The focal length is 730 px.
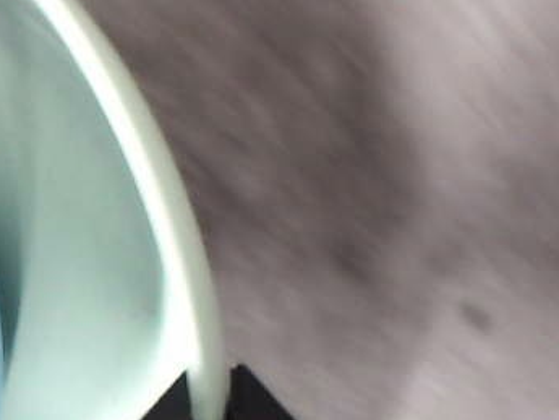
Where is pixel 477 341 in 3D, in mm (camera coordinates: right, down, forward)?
(37, 25, 141)

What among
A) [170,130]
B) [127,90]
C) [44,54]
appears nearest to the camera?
[127,90]

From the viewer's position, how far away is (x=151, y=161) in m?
0.11

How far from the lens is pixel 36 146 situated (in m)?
0.14

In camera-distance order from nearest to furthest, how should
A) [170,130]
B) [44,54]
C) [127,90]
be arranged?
[127,90], [44,54], [170,130]

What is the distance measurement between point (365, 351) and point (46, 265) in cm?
6.7

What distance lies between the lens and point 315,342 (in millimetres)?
152

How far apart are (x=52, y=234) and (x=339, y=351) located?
6.3cm

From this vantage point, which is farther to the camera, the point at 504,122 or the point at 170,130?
the point at 170,130

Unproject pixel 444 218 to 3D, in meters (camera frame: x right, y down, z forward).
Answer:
(0.031, 0.002, 0.141)

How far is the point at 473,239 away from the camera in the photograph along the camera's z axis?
0.458ft

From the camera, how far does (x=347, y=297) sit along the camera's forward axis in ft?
0.49

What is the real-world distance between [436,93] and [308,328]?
0.174 ft

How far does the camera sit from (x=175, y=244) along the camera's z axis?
10.5 cm

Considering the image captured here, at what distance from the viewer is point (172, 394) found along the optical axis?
110 millimetres

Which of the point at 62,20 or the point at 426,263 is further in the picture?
the point at 426,263

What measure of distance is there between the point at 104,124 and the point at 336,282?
0.06m

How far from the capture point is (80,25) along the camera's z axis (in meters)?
0.11

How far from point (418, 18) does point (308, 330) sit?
2.55 inches

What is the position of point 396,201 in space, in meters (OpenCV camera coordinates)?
(0.022, -0.002, 0.144)

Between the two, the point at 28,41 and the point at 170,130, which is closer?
the point at 28,41

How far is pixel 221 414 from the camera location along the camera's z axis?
0.10 meters
